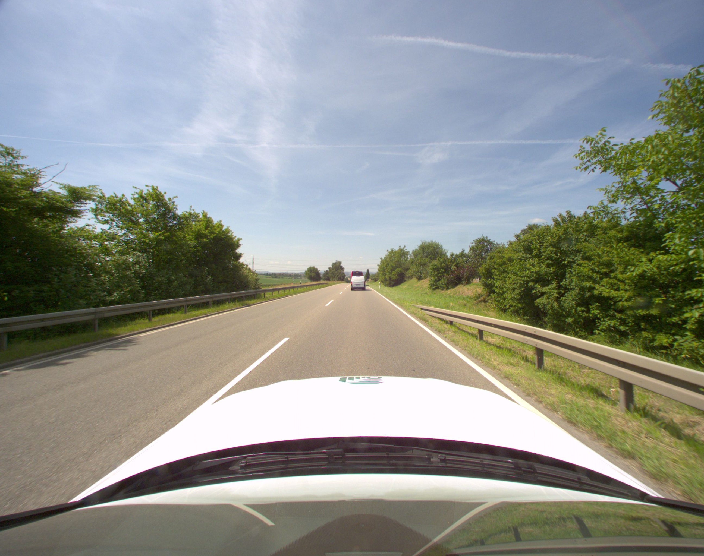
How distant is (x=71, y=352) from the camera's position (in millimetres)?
5754

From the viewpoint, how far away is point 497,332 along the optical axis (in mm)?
5145

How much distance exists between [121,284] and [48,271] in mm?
2179

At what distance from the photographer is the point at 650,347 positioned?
6140 millimetres

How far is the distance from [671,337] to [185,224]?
757 inches

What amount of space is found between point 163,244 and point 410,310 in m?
13.5

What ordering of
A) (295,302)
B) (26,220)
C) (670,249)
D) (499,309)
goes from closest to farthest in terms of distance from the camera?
(670,249) < (26,220) < (499,309) < (295,302)

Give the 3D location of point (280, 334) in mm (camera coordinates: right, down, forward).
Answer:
(-2099, 1571, 7250)

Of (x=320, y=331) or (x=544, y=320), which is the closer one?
(x=320, y=331)

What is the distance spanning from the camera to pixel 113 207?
1311cm

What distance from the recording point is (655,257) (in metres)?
5.49

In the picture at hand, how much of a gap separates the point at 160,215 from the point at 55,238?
5.30 metres

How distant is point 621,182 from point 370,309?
9.26 metres

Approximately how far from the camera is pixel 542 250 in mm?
9184

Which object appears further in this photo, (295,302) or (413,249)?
(413,249)

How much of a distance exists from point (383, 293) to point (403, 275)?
25.8 metres

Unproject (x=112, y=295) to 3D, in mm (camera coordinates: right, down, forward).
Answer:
(-9645, 732, 10410)

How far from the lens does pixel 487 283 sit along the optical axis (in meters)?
14.0

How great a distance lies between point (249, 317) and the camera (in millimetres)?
10725

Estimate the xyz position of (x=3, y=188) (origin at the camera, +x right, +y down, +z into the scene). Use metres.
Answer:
(-9.59, -2.36, 7.14)

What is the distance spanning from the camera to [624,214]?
6.95 metres

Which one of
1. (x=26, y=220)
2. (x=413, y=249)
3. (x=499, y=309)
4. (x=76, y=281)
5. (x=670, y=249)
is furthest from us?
(x=413, y=249)

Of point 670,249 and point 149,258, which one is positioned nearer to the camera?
point 670,249
